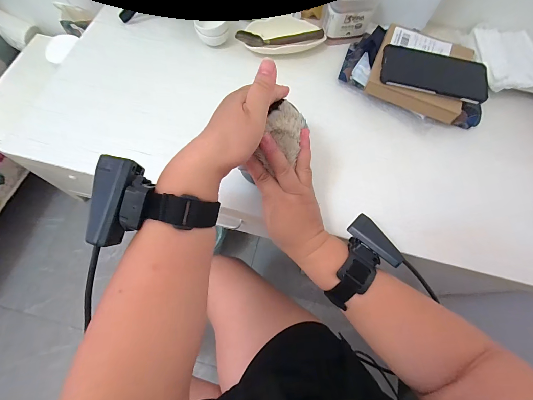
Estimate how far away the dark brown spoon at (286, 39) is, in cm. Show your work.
Opposite edges: (235, 37), (324, 36)
Physical size across the line of sight ≈ 16.0 cm
Apparent size = √((324 − 235)² + (37 − 36)²) = 89 px
Focal length ≈ 260 px
Distance = focal length × physical size ÷ apparent size = 260 × 16.0 ÷ 89 = 46.7 cm
